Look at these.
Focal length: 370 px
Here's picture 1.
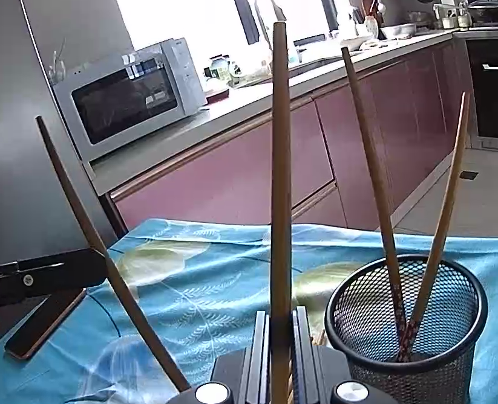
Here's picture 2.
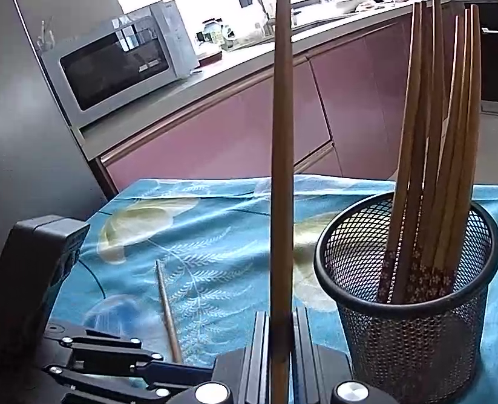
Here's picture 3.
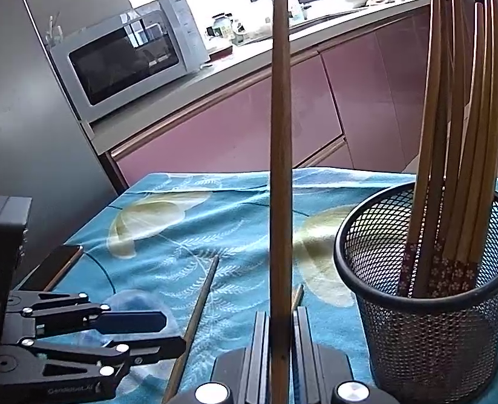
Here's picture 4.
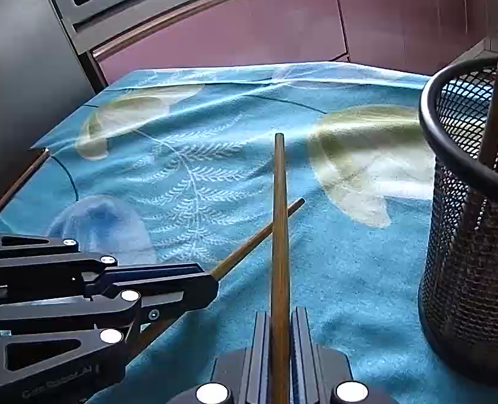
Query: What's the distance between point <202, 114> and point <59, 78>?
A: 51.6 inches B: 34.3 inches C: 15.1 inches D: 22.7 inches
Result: C
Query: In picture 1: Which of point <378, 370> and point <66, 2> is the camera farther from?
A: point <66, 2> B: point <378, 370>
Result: A
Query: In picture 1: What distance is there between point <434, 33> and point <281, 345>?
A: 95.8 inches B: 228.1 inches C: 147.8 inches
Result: A
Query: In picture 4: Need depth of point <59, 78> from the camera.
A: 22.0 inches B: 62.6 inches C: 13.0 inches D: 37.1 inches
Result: A
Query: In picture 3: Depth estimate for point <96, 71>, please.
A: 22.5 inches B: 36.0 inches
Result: B
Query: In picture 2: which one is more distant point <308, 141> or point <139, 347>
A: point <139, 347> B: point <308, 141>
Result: B
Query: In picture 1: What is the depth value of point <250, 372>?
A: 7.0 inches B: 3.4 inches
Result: B
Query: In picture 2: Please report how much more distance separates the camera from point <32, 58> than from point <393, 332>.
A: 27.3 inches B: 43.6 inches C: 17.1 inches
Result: C
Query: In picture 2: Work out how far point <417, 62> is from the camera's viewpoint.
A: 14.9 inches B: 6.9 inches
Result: B
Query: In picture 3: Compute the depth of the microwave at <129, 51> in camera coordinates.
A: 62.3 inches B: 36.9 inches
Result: B
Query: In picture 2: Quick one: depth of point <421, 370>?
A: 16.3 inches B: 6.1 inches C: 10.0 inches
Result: B
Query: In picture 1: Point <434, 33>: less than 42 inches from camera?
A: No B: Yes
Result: A
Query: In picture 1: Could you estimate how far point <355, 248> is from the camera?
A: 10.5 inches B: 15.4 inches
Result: B
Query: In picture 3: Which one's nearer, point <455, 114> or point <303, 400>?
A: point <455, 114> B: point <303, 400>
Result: B
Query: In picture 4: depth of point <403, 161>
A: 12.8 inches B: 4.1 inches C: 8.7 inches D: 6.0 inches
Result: C
